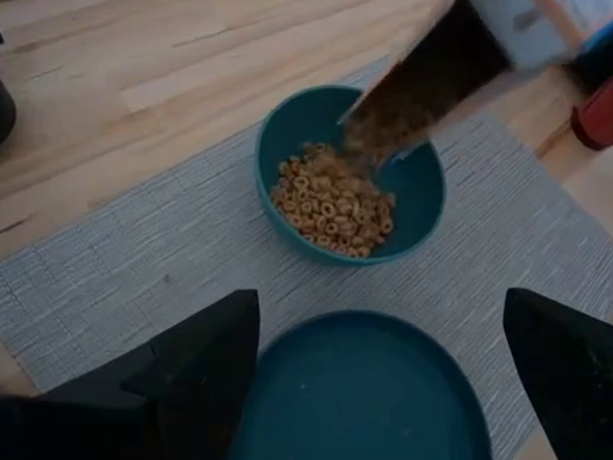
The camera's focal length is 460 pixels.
Prompt: Depth comparison between the point at 314,213 and the point at 347,9: which is farther?
Response: point at 347,9

Prompt: Can you tell how far the point at 77,347 is from the camera, in centimetres? Roughly is fine. Number only.
Response: 31

Prompt: How do the point at 191,456 and the point at 340,174 compare, which is closer to the camera?
Response: point at 191,456

Prompt: Given 20cm, is the point at 160,145 nearer the camera than that? (Y/N)
Response: N

Prompt: Distance between the point at 340,174 and the point at 342,58 please
I need it in centimetres. Roughly is fine. Number only.
Response: 17

Prompt: Depth estimate for the point at 342,58, please. I need it in centimetres. Roughly is fine. Number only.
Response: 47

